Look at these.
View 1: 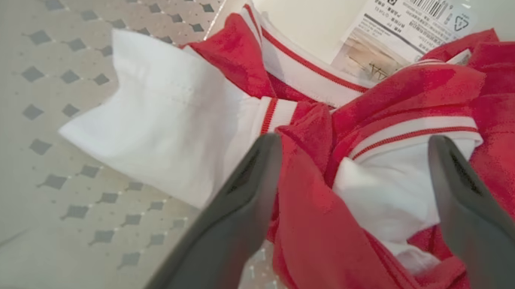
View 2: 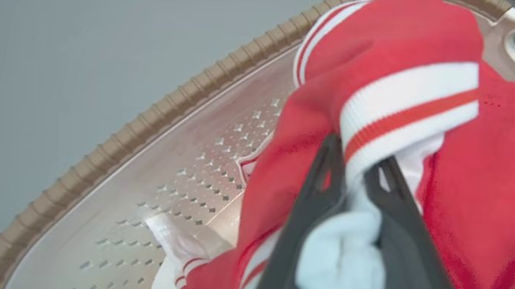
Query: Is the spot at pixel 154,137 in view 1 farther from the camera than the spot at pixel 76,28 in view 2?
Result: No
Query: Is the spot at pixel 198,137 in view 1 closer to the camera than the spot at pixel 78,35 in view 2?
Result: Yes
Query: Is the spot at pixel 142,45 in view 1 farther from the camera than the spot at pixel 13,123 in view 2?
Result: No
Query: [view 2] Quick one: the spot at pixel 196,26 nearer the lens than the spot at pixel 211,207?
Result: No
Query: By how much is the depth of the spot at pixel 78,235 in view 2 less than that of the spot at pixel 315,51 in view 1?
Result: 41 mm
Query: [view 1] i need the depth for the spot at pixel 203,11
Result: 192 mm
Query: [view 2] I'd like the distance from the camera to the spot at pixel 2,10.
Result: 392 mm
